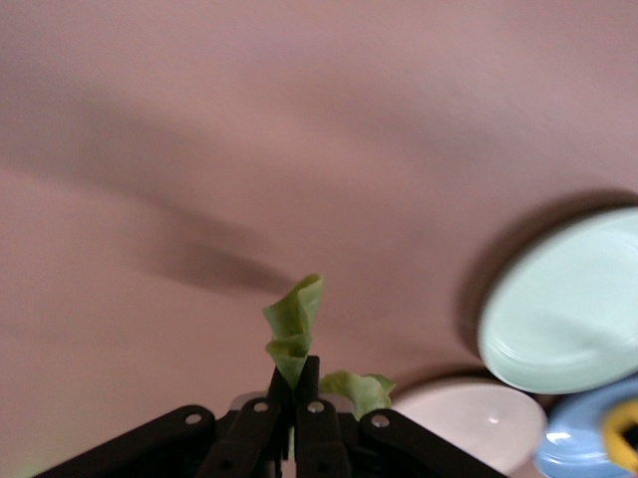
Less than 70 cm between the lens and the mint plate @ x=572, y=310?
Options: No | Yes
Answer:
Yes
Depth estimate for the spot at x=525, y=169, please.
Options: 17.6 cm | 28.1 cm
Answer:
28.1 cm
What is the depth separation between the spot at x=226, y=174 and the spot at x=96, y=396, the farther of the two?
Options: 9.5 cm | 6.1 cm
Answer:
9.5 cm
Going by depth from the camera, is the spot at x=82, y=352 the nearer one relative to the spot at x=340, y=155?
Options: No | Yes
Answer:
No
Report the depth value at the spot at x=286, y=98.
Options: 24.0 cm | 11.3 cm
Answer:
24.0 cm
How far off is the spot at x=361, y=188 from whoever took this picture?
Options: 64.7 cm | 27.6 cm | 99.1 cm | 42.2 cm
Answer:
27.6 cm
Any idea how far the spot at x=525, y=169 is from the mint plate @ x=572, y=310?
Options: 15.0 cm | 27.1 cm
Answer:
15.0 cm
